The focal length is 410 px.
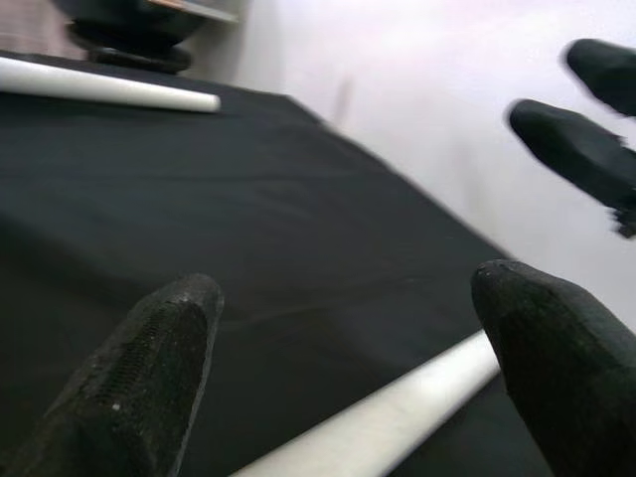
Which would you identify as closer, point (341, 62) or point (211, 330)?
point (211, 330)

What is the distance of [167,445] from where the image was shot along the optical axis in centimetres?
6.8

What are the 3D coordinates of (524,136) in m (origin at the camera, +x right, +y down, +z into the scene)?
(0.097, -0.048, 0.193)

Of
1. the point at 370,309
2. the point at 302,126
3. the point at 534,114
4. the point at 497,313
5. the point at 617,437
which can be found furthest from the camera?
the point at 302,126

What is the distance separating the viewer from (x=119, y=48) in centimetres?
89.3

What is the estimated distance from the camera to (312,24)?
78.4cm

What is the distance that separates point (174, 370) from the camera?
0.230 ft

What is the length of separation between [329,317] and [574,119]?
19.0 cm

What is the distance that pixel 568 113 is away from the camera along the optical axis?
18.4 centimetres

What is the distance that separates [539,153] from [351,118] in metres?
0.610

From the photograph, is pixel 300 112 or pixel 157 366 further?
pixel 300 112

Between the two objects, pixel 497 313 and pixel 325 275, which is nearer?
pixel 497 313

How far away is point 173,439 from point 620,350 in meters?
0.074

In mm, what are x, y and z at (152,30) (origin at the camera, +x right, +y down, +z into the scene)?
(-379, -466, 907)

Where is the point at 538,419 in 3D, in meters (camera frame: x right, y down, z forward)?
(0.038, 0.032, 0.072)

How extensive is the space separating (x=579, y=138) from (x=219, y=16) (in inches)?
38.96

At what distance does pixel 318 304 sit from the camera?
11.88 inches

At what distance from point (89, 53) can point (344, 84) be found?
56.8 centimetres

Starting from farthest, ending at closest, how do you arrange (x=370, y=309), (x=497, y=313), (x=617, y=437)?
1. (x=370, y=309)
2. (x=497, y=313)
3. (x=617, y=437)

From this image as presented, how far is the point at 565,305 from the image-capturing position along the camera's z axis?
0.071 m

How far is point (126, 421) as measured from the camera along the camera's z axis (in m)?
0.058

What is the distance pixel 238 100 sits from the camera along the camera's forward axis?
2.423ft

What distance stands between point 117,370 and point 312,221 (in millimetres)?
360
